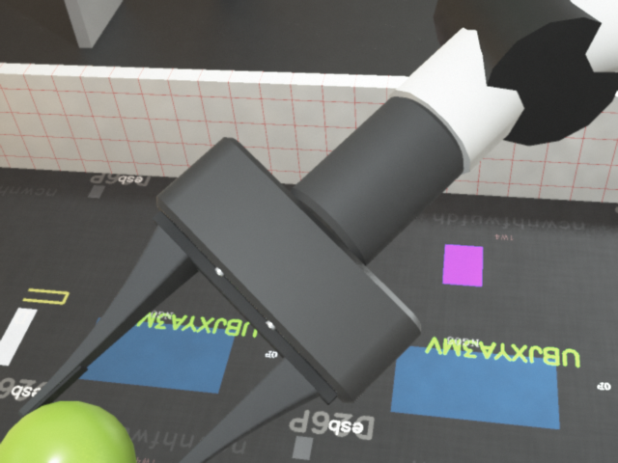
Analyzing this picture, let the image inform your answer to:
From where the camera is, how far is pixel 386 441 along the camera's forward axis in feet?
2.266

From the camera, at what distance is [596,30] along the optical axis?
35.9 cm

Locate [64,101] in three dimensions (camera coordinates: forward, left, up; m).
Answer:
(0.908, 0.280, 0.148)

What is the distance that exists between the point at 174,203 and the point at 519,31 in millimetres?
175

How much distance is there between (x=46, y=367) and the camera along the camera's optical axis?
77.5 cm

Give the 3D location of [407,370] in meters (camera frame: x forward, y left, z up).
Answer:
(0.741, -0.091, -0.130)

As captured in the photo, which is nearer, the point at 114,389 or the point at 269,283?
the point at 269,283

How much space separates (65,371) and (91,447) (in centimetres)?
4.4

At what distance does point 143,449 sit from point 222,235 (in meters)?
0.406

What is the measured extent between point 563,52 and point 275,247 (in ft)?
0.522

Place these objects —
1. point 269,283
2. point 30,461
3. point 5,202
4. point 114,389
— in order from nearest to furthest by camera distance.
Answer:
1. point 30,461
2. point 269,283
3. point 114,389
4. point 5,202

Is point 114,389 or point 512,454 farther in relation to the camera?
point 114,389

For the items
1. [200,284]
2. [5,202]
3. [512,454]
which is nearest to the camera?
[512,454]

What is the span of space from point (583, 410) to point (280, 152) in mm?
425

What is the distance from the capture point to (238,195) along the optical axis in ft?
1.201

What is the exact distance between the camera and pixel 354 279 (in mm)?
355

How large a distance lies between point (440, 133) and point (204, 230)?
0.117 metres

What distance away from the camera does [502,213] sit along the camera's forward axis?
878 mm

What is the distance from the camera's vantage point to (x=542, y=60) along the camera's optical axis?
0.365m

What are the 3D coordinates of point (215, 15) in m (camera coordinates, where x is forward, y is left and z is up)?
(2.644, 0.310, 0.719)

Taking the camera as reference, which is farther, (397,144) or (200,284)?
(200,284)

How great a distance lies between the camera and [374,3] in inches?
103.38

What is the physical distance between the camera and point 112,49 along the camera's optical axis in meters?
2.541
